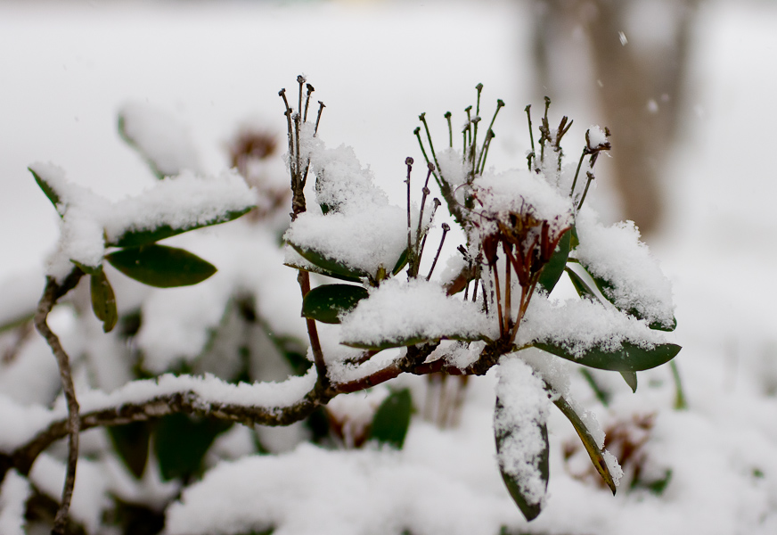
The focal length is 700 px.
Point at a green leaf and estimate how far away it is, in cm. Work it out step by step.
Pixel: (617, 358)
Endpoints: (534, 345), (676, 354)
Size in pixels = sqrt((676 - 534)^2 + (354 - 345)^2) = 142 px
Actual size: about 7.2 cm
Distance from the camera = focal length * actual size / size in pixels = 700 * 7.2 / 142 = 35.5 cm
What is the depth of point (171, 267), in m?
0.462
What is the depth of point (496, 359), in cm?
36.8
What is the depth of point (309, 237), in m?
0.363
